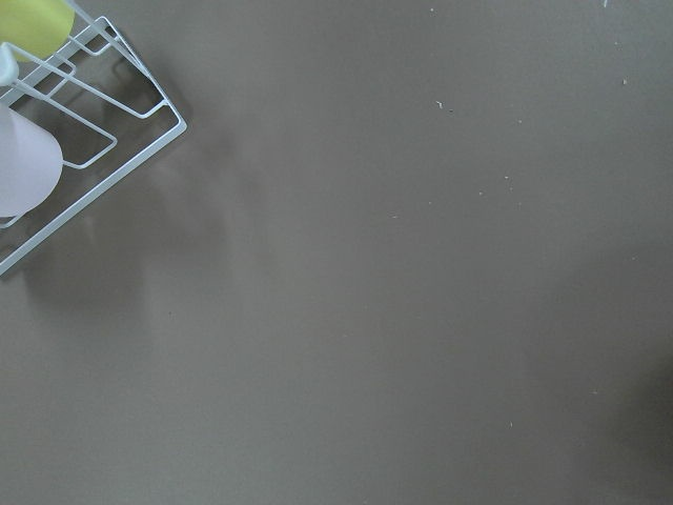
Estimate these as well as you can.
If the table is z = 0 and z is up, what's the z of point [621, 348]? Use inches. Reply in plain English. It's 0.0 in up.
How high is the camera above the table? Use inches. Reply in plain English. It's 16.4 in up.
